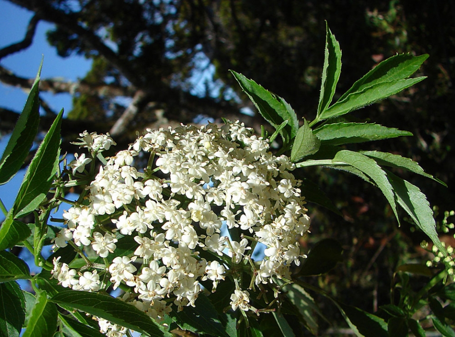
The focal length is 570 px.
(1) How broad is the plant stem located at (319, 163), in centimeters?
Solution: Approx. 0.2 cm
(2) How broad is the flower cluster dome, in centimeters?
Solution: Approx. 11.2 cm
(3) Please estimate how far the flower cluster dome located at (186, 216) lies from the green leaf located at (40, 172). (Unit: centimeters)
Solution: Approx. 6.5 cm
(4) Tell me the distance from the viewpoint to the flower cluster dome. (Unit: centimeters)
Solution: Approx. 24.9 cm
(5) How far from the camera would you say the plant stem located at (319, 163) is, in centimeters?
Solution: Approx. 28.0 cm
